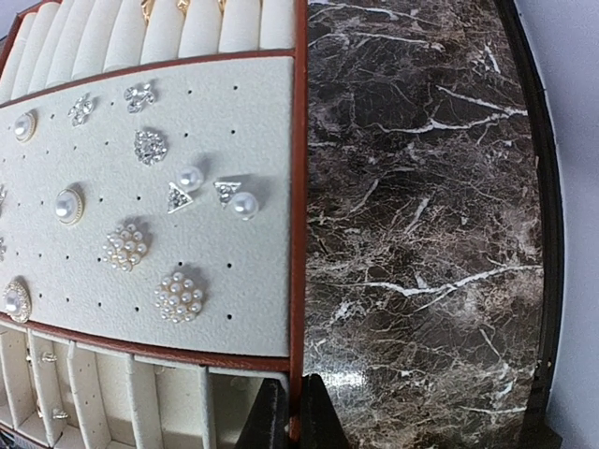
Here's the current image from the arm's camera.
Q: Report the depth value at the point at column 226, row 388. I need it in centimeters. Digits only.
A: 9.0
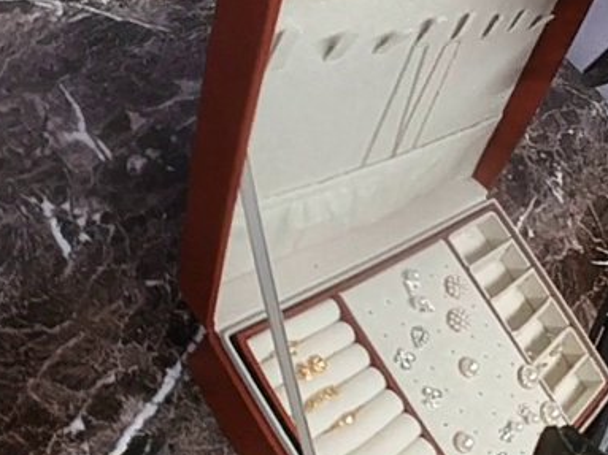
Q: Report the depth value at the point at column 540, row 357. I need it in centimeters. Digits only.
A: 31.9
